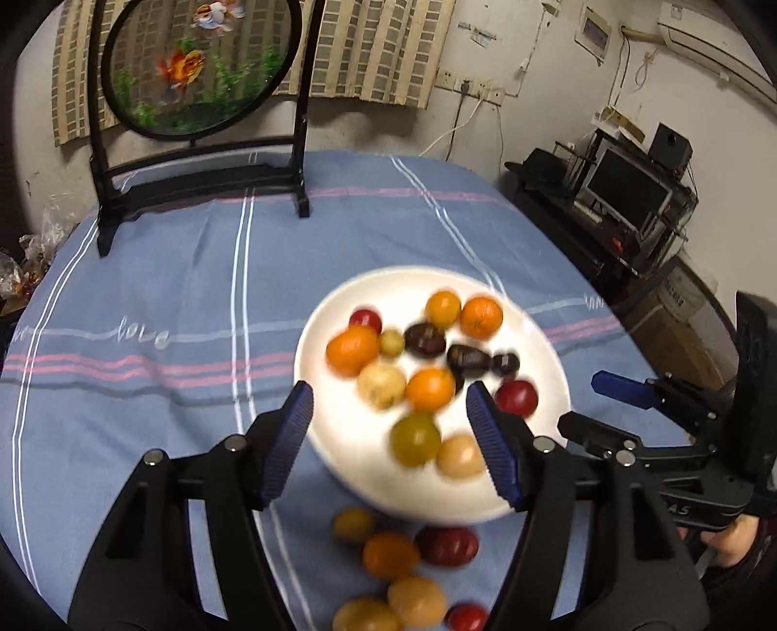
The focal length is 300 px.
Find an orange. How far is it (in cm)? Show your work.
Pixel: (430, 389)
Endpoints: (409, 404), (452, 375)
Size in the image = sqrt((452 - 409)**2 + (404 - 375)**2) = 52 px
Actual size ~ 3.8 cm
Distance = focal length * actual size / size in the image = 300 * 3.8 / 52 = 21.9 cm
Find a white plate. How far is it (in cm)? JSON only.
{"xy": [539, 339], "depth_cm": 29.4}
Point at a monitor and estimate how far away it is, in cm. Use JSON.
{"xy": [627, 187], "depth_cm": 98.0}
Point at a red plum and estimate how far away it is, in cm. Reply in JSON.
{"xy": [516, 397], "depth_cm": 22.5}
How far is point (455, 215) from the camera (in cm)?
47.7
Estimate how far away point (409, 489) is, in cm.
18.9
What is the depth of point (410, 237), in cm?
41.5
